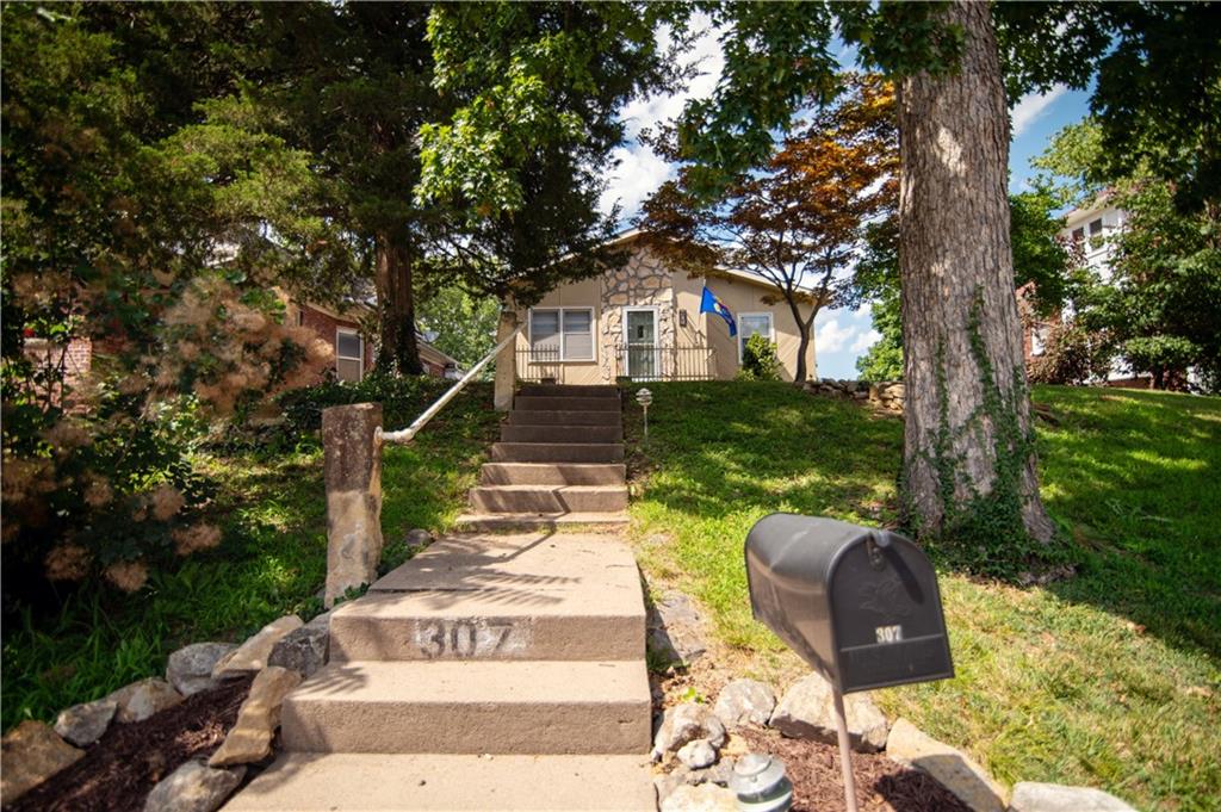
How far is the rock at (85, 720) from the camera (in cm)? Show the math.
Edge pixels: (54, 729), (117, 703)
Real span: about 24.0 cm
Apparent span = sqrt((117 - 54)^2 + (729 - 703)^2) = 68 px
Focal length: about 540 px
Depth = focal length * real span / apparent span = 540 * 24.0 / 68 = 190.6 cm
